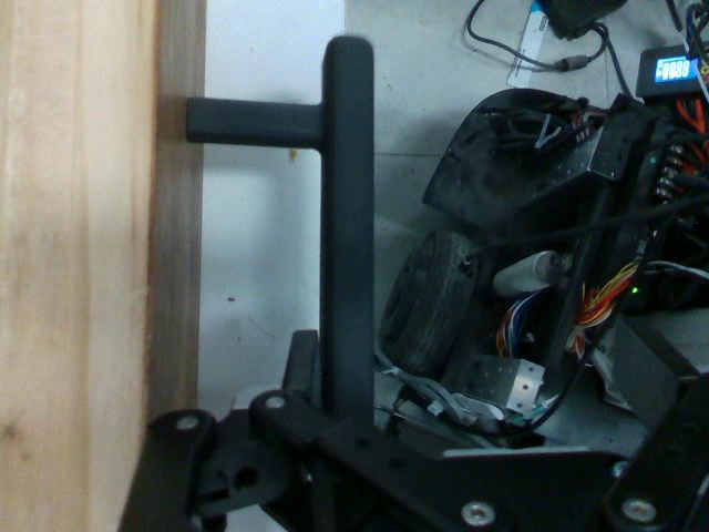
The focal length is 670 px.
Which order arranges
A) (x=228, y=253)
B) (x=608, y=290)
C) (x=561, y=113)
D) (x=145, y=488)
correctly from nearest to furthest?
(x=145, y=488) < (x=228, y=253) < (x=608, y=290) < (x=561, y=113)

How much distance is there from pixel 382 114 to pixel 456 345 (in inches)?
12.77

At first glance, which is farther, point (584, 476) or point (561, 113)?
point (561, 113)

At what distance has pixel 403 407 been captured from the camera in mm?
714

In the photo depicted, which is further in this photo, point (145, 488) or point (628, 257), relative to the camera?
point (628, 257)

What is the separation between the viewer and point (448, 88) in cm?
86.0

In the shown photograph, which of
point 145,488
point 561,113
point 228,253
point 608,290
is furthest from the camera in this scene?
point 561,113

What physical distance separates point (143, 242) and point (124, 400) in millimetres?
27

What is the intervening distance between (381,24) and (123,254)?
2.647 ft

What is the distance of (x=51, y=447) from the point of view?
0.111 m

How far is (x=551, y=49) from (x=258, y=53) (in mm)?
718

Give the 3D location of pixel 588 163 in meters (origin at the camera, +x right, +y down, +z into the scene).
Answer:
(0.198, -0.086, 0.571)

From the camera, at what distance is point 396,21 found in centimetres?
86.1

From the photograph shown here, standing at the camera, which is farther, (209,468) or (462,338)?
(462,338)

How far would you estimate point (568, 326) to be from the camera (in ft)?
1.834

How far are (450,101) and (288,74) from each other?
627mm

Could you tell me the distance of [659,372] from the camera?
0.152 meters

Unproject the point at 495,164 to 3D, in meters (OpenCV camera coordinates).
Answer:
(0.148, -0.106, 0.705)

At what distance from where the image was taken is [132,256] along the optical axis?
0.114 metres

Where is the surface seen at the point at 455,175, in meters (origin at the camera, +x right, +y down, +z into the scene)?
(0.106, -0.094, 0.706)

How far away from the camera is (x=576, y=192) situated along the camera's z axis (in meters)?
0.614

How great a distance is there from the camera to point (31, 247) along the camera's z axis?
4.35 inches

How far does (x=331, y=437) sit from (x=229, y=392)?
0.138 m
